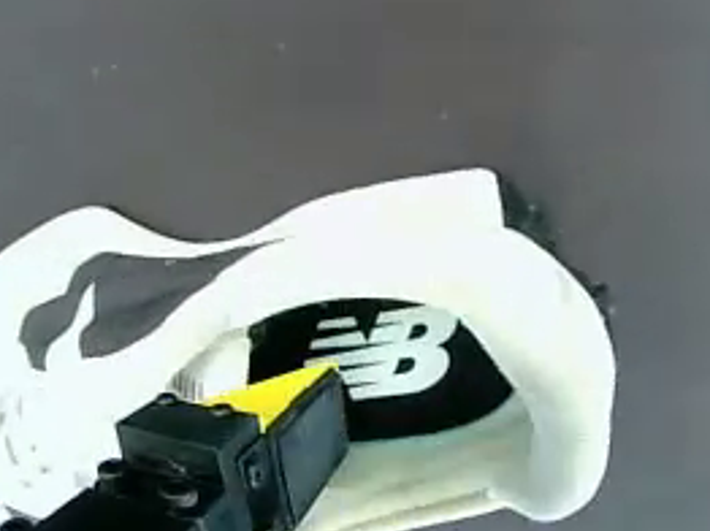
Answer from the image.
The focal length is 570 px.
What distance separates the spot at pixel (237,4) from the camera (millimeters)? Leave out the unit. 196
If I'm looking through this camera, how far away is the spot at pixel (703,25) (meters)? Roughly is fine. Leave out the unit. 0.18
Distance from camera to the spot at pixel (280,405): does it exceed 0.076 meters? Yes
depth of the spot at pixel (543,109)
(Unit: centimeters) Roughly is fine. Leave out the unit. 20
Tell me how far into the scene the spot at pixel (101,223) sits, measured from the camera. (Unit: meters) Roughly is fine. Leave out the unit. 0.21
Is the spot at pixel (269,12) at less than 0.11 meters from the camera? No
